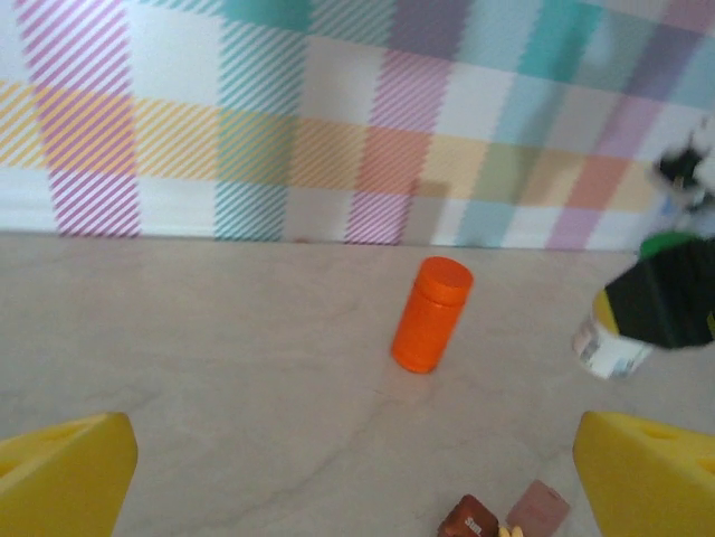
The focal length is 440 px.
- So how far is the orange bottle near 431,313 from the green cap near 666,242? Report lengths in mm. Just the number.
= 184
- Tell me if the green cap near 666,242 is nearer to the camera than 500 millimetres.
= Yes.
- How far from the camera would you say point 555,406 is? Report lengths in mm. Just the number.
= 441
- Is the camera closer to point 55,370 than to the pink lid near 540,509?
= No.
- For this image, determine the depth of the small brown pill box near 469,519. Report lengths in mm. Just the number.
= 303
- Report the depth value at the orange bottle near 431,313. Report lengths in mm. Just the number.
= 398
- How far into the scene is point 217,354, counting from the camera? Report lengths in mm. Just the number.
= 408
